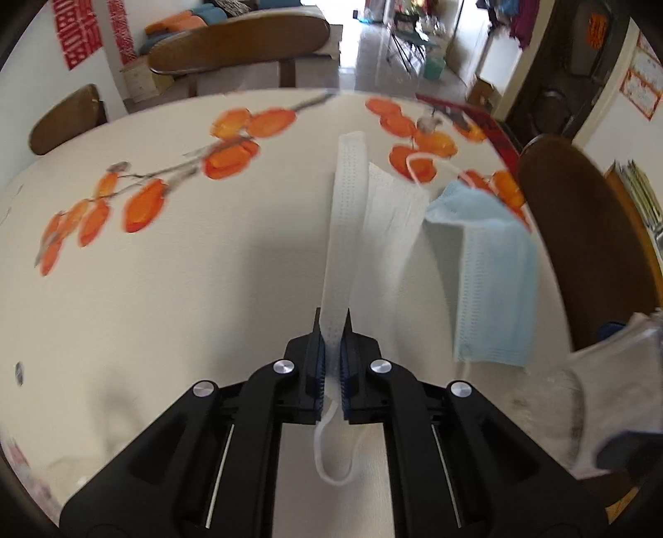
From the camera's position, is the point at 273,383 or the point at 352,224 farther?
the point at 352,224

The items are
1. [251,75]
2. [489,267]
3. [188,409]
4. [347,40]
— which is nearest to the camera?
[188,409]

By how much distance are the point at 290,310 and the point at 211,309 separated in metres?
0.054

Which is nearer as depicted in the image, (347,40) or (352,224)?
(352,224)

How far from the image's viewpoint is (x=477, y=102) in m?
1.818

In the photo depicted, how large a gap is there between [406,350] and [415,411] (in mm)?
94

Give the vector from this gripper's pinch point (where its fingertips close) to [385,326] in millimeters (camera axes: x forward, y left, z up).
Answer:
(25, -34, -8)

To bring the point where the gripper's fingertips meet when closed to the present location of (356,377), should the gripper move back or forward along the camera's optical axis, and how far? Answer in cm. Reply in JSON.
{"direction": "back", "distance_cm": 5.2}

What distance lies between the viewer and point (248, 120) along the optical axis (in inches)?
10.11

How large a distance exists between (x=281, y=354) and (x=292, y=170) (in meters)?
0.154

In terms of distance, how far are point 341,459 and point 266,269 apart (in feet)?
0.439

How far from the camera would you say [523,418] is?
122 millimetres

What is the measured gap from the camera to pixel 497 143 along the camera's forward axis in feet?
5.207

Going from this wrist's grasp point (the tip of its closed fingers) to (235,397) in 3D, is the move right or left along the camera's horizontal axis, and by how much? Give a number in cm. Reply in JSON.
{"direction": "left", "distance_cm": 3.1}

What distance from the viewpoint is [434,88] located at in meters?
1.991

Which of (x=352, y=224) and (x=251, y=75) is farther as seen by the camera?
(x=251, y=75)

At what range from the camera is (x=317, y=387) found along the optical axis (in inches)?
2.98

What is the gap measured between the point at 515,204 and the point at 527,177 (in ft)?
0.187

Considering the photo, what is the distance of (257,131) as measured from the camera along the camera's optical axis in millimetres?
246

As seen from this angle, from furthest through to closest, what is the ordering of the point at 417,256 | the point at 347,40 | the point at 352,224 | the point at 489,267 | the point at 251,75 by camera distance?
1. the point at 347,40
2. the point at 251,75
3. the point at 417,256
4. the point at 489,267
5. the point at 352,224

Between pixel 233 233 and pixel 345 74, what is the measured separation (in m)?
2.511

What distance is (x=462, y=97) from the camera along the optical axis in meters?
1.959

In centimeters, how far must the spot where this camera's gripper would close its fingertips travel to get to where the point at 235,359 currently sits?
6.6

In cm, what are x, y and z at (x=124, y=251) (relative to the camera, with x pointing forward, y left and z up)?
(17.0, 18.2, 0.6)

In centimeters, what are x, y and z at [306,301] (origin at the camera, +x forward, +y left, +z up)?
(16.2, 1.6, -2.7)

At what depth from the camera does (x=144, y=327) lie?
0.469 ft

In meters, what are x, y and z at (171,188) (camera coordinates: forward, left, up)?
(0.204, 0.155, 0.068)
